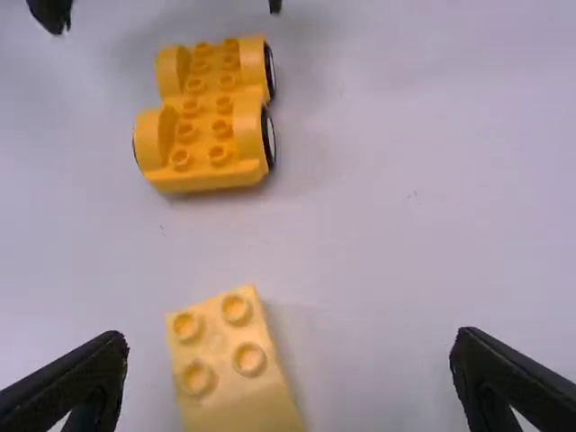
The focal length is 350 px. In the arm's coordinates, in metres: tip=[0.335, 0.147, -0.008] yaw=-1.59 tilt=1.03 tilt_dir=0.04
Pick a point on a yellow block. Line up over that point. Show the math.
Yellow block: at (236, 383)
Going straight down, the gripper lands at: (301, 371)
Gap right in the picture ≈ -0.018 m
Gap up in the picture ≈ -0.006 m
Picture right, in the arm's axes = (cos(yaw), sin(yaw)) = (cos(-1.59), sin(-1.59)) = (-0.019, -1.000)
Picture up, in the arm's axes = (-sin(yaw), cos(yaw)) = (1.000, -0.019)
Move = gap right × picture right + gap up × picture up = -0.018 × (-0.019, -1.000) + (-0.006) × (1.000, -0.019) = (-0.006, 0.018) m
Target = tip + move = (0.335, 0.147) + (-0.006, 0.018) = (0.329, 0.165) m
Distance to move = √((-0.006)² + 0.018²) = 0.019 m
Lined up already (within 0.02 m)? 0.019 < 0.02, so yes
